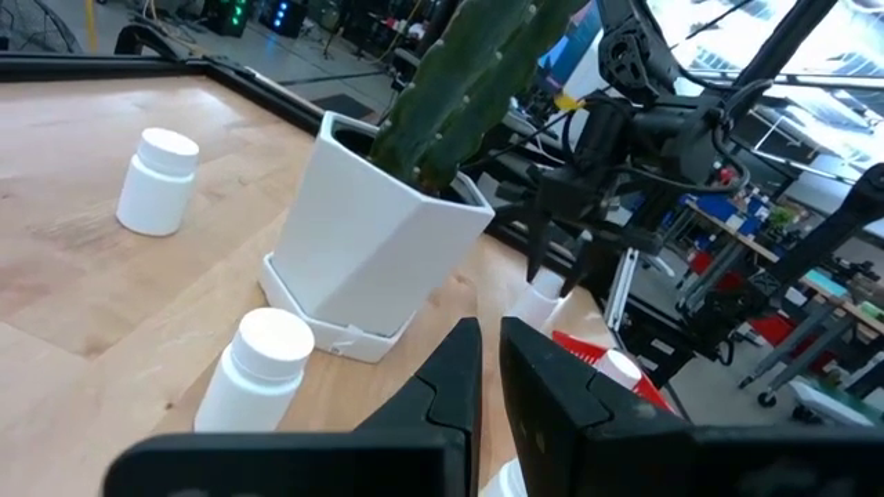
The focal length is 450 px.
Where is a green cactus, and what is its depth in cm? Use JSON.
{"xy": [477, 68], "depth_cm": 27.5}
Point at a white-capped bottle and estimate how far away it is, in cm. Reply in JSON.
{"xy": [258, 372], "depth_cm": 20.4}
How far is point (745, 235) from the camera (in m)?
3.998
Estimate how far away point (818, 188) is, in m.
3.971
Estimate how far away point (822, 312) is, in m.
3.305
